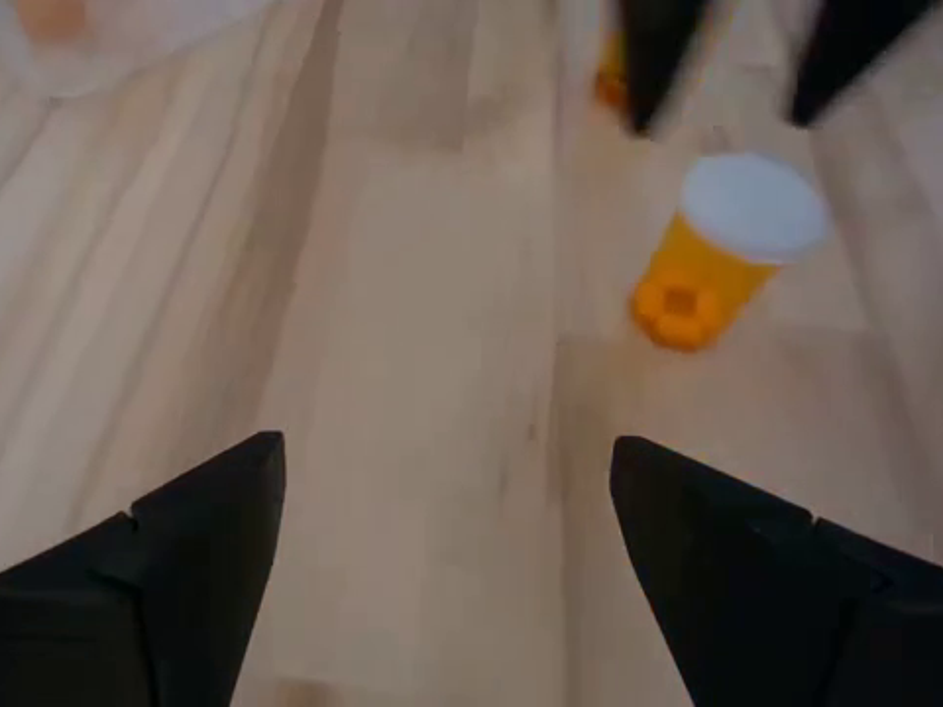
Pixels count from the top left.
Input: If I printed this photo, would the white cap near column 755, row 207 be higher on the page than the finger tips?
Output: yes
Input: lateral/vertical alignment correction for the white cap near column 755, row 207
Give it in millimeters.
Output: 108 mm to the right / 31 mm up
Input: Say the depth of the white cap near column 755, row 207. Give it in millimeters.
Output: about 213 mm
